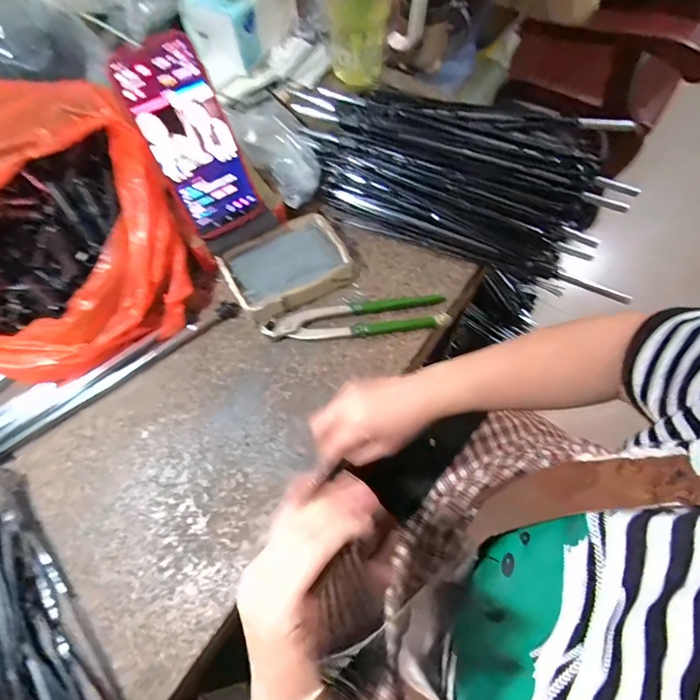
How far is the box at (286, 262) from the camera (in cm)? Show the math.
Edges: (234, 296), (344, 241)
True span across the line of sight ≈ 13.8 cm
Span in the image = √((344 − 234)² + (296 − 241)²) = 123 px
Focal length ≈ 430 px
Depth = focal length × true span / span in the image = 430 × 13.8 / 123 = 48.2 cm
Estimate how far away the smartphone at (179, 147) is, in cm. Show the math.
Edges: (142, 42), (239, 225)
True span across the line of sight ≈ 19.9 cm
Span in the image = √((239 − 142)² + (225 − 42)²) = 207 px
Depth = focal length × true span / span in the image = 430 × 19.9 / 207 = 41.3 cm
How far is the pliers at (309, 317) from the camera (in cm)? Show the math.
Edges: (259, 326), (441, 303)
True span across the line of sight ≈ 20.1 cm
Span in the image = √((441 − 259)² + (326 − 303)²) = 183 px
Depth = focal length × true span / span in the image = 430 × 20.1 / 183 = 47.2 cm
